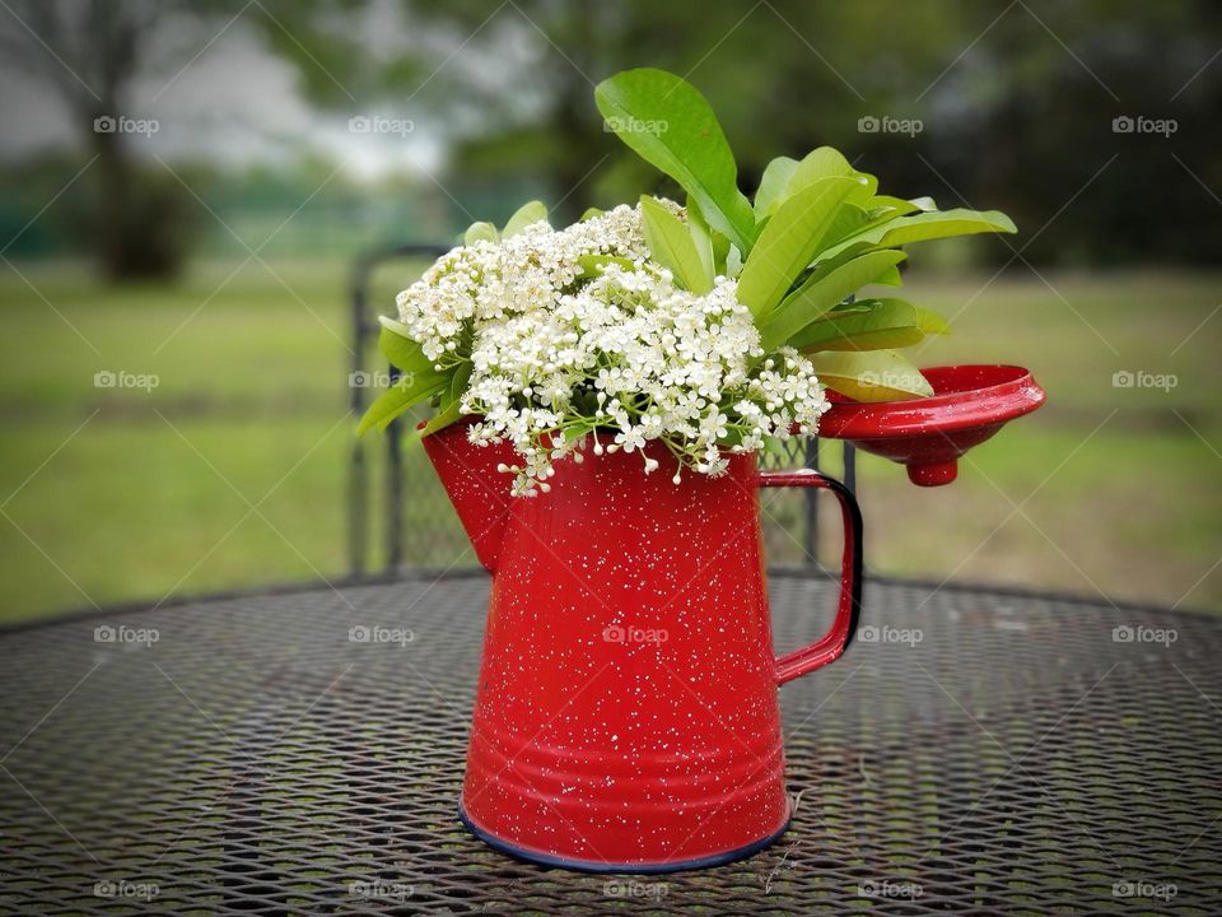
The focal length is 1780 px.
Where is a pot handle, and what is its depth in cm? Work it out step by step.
Position in the image: (848, 578)
Edges: (828, 479), (828, 662)
Span in pixels = 662 - 479 = 183 px
Physical span ≈ 8.9 cm
Depth = focal length × physical span / span in pixels = 1780 × 8.9 / 183 = 86.6 cm
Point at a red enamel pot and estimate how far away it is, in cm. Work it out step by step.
Position in the image: (630, 657)
Edges: (611, 455), (649, 871)
Span in pixels = √((649 - 611)² + (871 - 455)²) = 418 px
Physical span ≈ 18.9 cm
Depth = focal length × physical span / span in pixels = 1780 × 18.9 / 418 = 80.5 cm
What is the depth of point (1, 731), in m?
1.01
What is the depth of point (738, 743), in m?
0.81
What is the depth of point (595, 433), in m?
0.76
